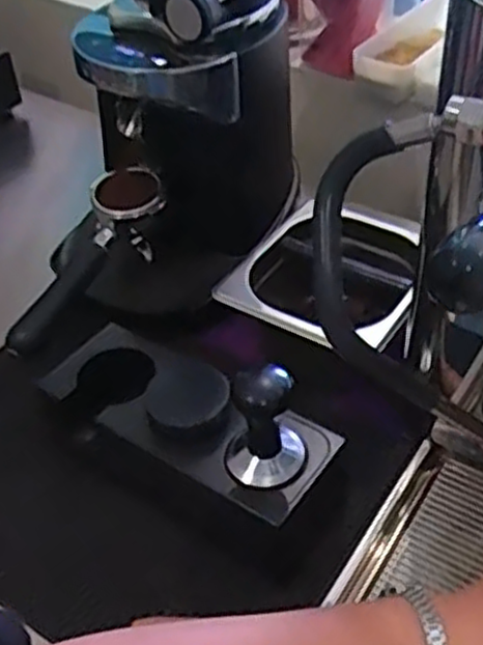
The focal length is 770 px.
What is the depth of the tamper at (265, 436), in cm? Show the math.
Edge pixels: (266, 365), (266, 491)
Real span ≈ 8.8 cm
Span in pixels = 491 − 365 = 126 px
Distance from the camera = focal length × real span / span in pixels = 770 × 8.8 / 126 = 53.8 cm
